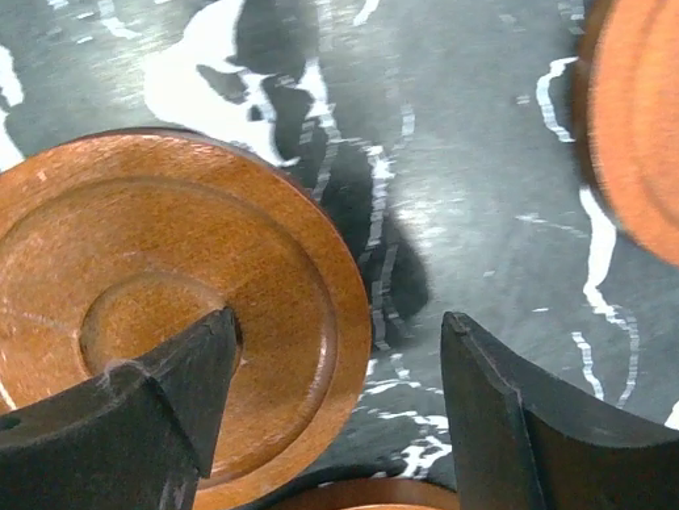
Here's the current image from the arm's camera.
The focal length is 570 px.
Distance from camera: which is greater, the spot at pixel (620, 492) or the spot at pixel (665, 350)? Tell me briefly.

The spot at pixel (665, 350).

Give me the depth of the spot at pixel (0, 170). Report lengths in inches. Tell me briefly.

Approximately 5 in.

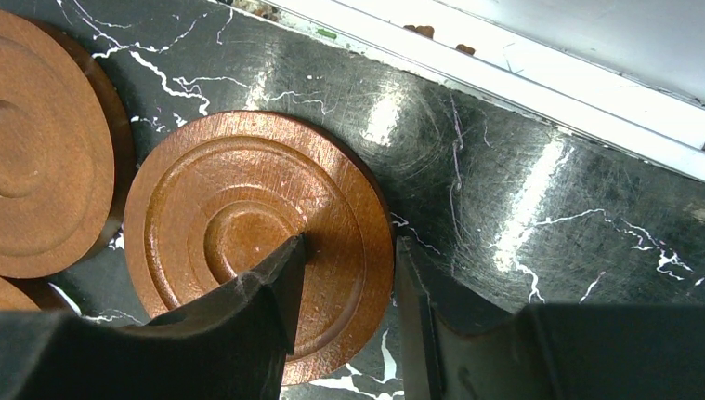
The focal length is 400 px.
Distance from camera: which is greater, the spot at pixel (58, 282) or the spot at pixel (437, 186)? Tell me briefly.

The spot at pixel (58, 282).

Give me the depth of the spot at pixel (65, 164). Report lengths in inches. Tell me briefly.

Approximately 7 in.

